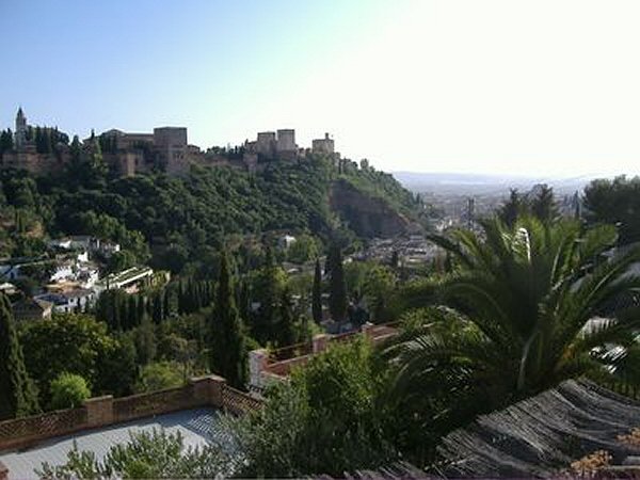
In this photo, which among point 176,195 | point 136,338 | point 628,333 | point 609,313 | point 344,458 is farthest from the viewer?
point 176,195

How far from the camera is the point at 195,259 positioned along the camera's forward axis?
66312mm

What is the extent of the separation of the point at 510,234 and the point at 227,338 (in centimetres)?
937

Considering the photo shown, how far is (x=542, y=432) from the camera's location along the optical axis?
3.83 m

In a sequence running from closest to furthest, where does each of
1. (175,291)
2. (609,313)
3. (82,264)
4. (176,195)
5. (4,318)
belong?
(609,313), (4,318), (175,291), (82,264), (176,195)

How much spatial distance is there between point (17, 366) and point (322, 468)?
11.0 m

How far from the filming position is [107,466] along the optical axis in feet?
14.4

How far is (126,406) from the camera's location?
8.79 m

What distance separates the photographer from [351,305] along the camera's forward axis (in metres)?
42.9

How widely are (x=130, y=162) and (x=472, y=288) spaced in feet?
256

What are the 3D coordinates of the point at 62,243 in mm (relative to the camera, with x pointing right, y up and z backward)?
(-23681, -343, -64312)

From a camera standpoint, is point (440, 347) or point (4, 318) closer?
point (440, 347)

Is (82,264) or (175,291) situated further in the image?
(82,264)

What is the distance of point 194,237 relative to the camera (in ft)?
228

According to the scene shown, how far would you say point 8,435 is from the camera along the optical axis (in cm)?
805

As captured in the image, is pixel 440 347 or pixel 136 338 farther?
pixel 136 338

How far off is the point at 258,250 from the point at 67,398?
54.7m

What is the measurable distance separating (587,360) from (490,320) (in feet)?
2.49

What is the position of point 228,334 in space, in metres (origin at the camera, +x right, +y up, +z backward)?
(-1.85, -1.92, -14.23)

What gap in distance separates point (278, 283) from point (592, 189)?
2006cm

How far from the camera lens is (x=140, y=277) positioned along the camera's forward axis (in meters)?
60.8

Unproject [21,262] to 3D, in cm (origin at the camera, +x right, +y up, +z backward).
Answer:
(-2476, -190, -5809)

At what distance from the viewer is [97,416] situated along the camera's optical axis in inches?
336
